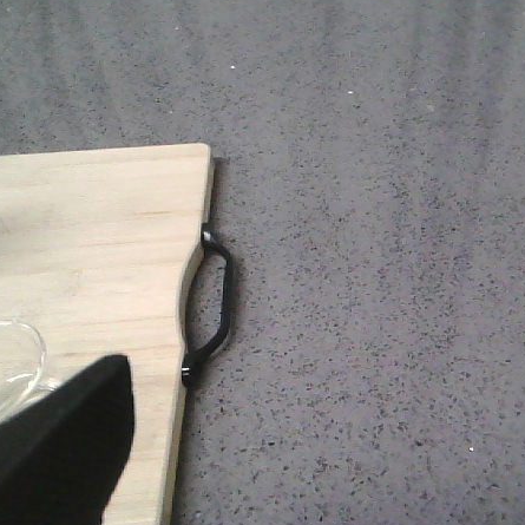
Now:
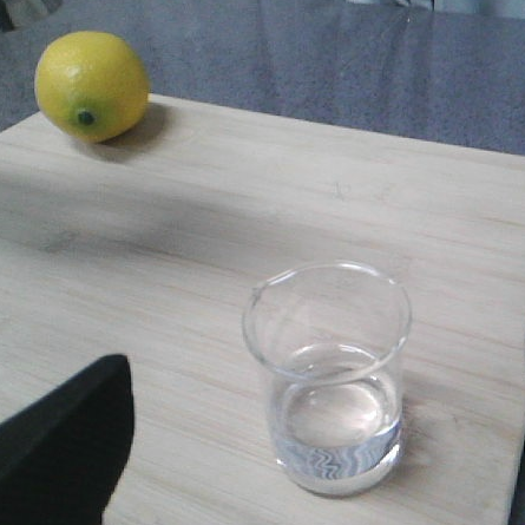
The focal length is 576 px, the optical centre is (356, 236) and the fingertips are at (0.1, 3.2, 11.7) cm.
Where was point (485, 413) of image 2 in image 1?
[150, 374]
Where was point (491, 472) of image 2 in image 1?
[157, 413]
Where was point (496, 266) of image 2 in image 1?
[151, 254]
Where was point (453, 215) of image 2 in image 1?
[111, 219]
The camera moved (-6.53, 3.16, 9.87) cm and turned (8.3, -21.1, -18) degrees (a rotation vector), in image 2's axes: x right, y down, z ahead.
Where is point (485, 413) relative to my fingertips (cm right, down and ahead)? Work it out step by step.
Match in image 1: (150, 374)
Lens distortion: small
Corrected for the turn = (150, 374) rotated by (-8.3, 21.1, 18) degrees = (320, 415)
Parallax in x = 320 - 485 = -165 px
Pixels from centre = 320 - 356 = -36 px
Depth = (focal length * move right - pixels from centre * move ahead) / parallax = (576 * (-6.53) - (-36) * 9.87) / (-165) = (-3761.28 - (-355.32)) / (-165) = -3405.96 / (-165) = 20.6 cm
Right of the camera = (x - centre x) * depth / focal length = (485 - 356) * 20.6 / 576 = 4.6 cm
Down from the camera = (y - centre y) * depth / focal length = (413 - 236) * 20.6 / 576 = 6.3 cm
Offset = (right, down, depth) - fingertips = (4.6, 6.3, 20.6) - (0.1, 3.2, 11.7) = (4.5, 3.1, 8.9) cm
If I closed now, would that point be between the fingertips? no
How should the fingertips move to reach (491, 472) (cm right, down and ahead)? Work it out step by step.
Match in image 1: (157, 413)
Lens distortion: small
Corrected for the turn = (157, 413) rotated by (-8.3, 21.1, 18) degrees = (313, 454)
Parallax in x = 313 - 491 = -178 px
Pixels from centre = 313 - 356 = -43 px
Depth = (focal length * move right - pixels from centre * move ahead) / parallax = (576 * (-6.53) - (-43) * 9.87) / (-178) = (-3761.28 - (-424.41)) / (-178) = -3336.87 / (-178) = 18.7 cm
Right of the camera = (x - centre x) * depth / focal length = (491 - 356) * 18.7 / 576 = 4.4 cm
Down from the camera = (y - centre y) * depth / focal length = (472 - 236) * 18.7 / 576 = 7.7 cm
Offset = (right, down, depth) - fingertips = (4.4, 7.7, 18.7) - (0.1, 3.2, 11.7) = (4.3, 4.5, 7.0) cm
If I closed now, would that point be between the fingertips? no
